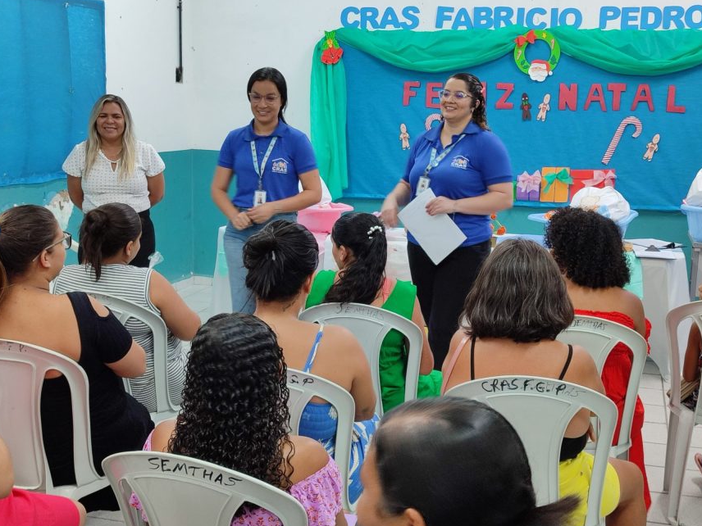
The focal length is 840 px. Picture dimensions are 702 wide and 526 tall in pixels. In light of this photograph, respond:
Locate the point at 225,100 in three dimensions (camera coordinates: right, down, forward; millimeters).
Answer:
(-1004, -1297, 6748)

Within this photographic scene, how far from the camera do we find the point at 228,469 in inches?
55.8

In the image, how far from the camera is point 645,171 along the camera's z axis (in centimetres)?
597

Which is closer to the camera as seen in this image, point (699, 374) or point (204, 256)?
point (699, 374)

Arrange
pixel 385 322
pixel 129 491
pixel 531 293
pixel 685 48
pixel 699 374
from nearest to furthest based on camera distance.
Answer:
pixel 129 491 < pixel 531 293 < pixel 385 322 < pixel 699 374 < pixel 685 48

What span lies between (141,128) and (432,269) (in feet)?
10.4

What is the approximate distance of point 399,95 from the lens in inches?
249

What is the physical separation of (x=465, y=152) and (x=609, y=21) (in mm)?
2873

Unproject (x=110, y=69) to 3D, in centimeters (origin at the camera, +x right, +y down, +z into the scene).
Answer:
(-161, -130, 567)

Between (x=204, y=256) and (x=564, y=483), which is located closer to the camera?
(x=564, y=483)

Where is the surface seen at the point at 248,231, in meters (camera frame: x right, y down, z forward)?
(-0.47, -0.15, 3.88)

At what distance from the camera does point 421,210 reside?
3.59m

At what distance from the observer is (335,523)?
1672 mm

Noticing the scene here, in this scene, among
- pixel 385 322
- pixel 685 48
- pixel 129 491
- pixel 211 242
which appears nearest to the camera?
pixel 129 491

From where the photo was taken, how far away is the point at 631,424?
2.64 meters

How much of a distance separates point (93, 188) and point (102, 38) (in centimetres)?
174

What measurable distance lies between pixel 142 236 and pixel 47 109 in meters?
1.28

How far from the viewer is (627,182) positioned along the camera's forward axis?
602 cm

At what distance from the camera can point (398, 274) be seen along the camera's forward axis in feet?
17.0

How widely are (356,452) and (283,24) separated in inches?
194

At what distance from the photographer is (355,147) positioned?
6.49 m

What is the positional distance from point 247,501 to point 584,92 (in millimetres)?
5126

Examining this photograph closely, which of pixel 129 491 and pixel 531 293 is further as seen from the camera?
pixel 531 293
